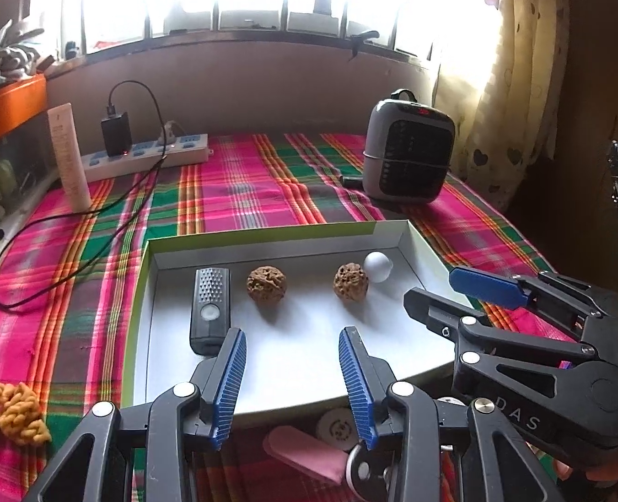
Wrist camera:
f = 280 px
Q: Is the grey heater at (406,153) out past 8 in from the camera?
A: yes
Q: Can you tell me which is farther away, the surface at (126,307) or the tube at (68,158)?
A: the tube at (68,158)
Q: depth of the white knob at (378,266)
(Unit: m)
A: approximately 0.231 m
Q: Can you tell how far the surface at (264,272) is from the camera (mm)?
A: approximately 206 mm
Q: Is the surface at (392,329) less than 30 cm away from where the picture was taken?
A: yes
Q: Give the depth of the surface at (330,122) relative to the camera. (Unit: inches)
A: approximately 23.8 in
